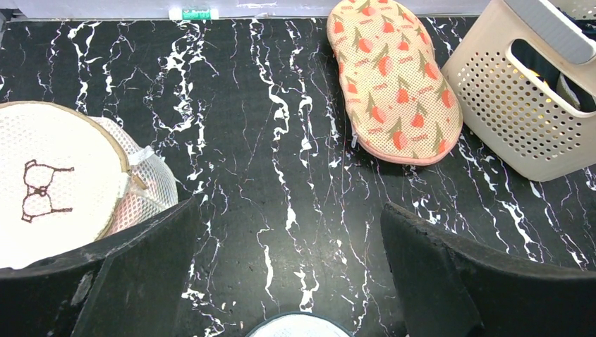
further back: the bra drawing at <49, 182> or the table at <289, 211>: table
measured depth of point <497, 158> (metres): 0.468
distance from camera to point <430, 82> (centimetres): 43.6
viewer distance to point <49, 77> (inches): 16.7
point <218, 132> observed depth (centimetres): 42.4
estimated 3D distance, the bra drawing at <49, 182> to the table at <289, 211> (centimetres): 24.9
